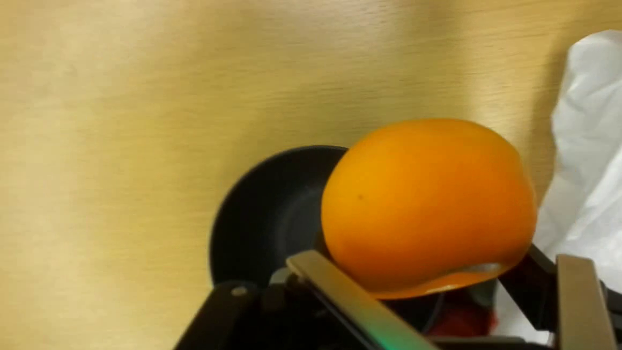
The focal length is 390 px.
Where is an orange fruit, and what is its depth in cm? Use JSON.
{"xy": [430, 200], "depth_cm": 11.9}
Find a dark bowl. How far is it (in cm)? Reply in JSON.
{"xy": [268, 226], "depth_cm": 33.2}
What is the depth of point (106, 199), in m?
0.371
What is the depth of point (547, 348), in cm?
9.2
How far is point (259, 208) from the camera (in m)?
0.316
